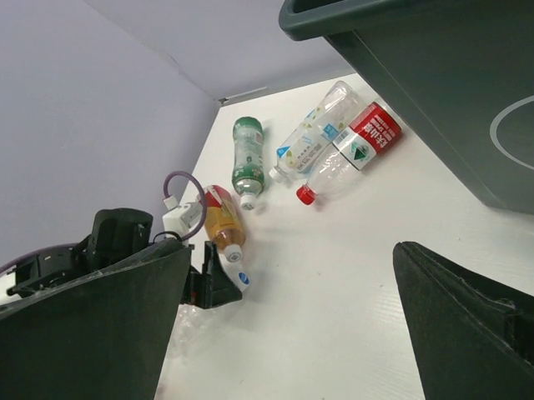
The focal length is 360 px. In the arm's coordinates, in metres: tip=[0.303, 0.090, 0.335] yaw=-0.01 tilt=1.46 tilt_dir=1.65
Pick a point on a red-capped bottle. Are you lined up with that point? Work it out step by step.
Red-capped bottle: at (370, 135)
Spot straight below the gripper: (494, 350)
Gap right in the image ≈ -0.081 m
Gap up in the image ≈ 0.301 m
Image right, in the arm's axes = (cos(yaw), sin(yaw)) = (cos(-0.01), sin(-0.01)) = (1.000, -0.010)
Image up, in the arm's axes = (-sin(yaw), cos(yaw)) = (0.010, 1.000)
Move = gap right × image right + gap up × image up = -0.081 × (1.000, -0.010) + 0.301 × (0.010, 1.000) = (-0.078, 0.302) m
New position = tip + move = (0.303, 0.090) + (-0.078, 0.302) = (0.225, 0.392) m
Distance to move = √((-0.078)² + 0.302²) = 0.312 m
Lined up (within 0.02 m)? 0.312 ≥ 0.02, so no
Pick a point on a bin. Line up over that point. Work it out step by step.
Bin: at (513, 79)
Spot straight below the gripper: (494, 350)
Gap right in the image ≈ 0.097 m
Gap up in the image ≈ 0.094 m
Image right, in the arm's axes = (cos(yaw), sin(yaw)) = (cos(-0.01), sin(-0.01)) = (1.000, -0.010)
Image up, in the arm's axes = (-sin(yaw), cos(yaw)) = (0.010, 1.000)
Move = gap right × image right + gap up × image up = 0.097 × (1.000, -0.010) + 0.094 × (0.010, 1.000) = (0.098, 0.093) m
New position = tip + move = (0.303, 0.090) + (0.098, 0.093) = (0.401, 0.183) m
Distance to move = √(0.098² + 0.093²) = 0.135 m
Lined up already (within 0.02 m)? 0.135 ≥ 0.02, so no
